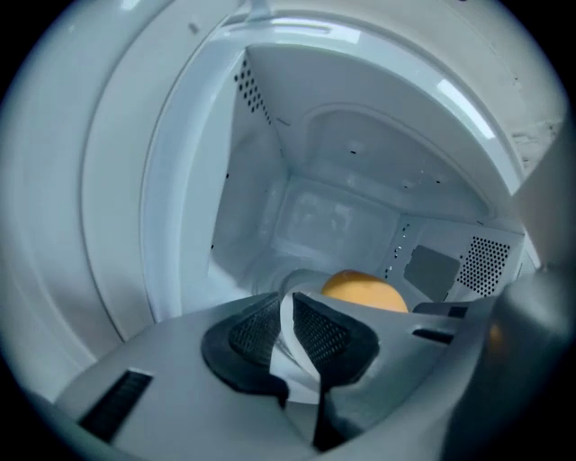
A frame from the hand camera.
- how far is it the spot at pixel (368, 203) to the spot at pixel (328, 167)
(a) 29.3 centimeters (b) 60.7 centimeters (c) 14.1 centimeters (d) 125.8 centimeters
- (c) 14.1 centimeters
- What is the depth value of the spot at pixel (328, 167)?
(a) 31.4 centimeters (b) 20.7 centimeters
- (b) 20.7 centimeters
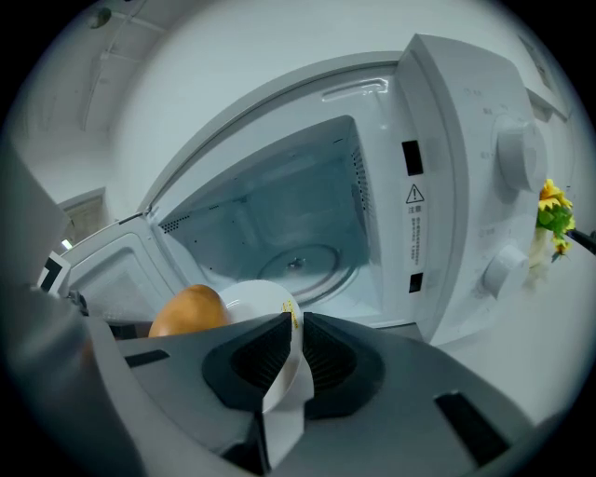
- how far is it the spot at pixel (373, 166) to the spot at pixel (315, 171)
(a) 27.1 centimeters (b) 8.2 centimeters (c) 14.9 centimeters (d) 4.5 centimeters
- (a) 27.1 centimeters
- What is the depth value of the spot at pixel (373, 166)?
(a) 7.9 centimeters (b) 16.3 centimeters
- (a) 7.9 centimeters
